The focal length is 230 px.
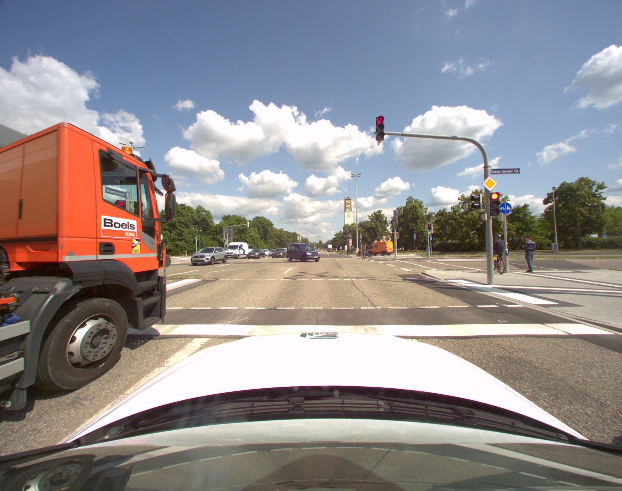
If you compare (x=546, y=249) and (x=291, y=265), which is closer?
(x=291, y=265)

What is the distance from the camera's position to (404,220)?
6548 cm

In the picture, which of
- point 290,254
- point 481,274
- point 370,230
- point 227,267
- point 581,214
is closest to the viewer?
point 481,274

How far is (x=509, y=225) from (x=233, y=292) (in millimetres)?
41642

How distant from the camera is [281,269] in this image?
14.5m

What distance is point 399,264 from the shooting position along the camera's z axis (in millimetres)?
16630

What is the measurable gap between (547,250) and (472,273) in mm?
35612

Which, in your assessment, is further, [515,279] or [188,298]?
[515,279]

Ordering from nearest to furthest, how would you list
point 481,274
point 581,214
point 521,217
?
1. point 481,274
2. point 581,214
3. point 521,217

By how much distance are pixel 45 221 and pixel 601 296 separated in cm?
1104

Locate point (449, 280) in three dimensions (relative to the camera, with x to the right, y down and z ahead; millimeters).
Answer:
(5581, 1377, 9305)

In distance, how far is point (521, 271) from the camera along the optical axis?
37.8ft

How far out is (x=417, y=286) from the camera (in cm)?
829

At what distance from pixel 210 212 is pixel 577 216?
69.5 m

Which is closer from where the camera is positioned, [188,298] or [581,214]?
[188,298]

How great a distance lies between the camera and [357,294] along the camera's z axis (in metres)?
7.01

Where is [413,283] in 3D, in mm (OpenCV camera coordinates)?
(3962, 1426, 8944)

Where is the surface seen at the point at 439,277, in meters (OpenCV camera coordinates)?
(5.53, 1.36, 10.02)

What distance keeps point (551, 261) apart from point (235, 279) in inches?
816

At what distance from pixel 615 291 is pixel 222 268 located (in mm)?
18224

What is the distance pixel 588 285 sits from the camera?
739 centimetres

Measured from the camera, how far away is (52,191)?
2.42 m

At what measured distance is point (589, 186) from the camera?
97.1 feet
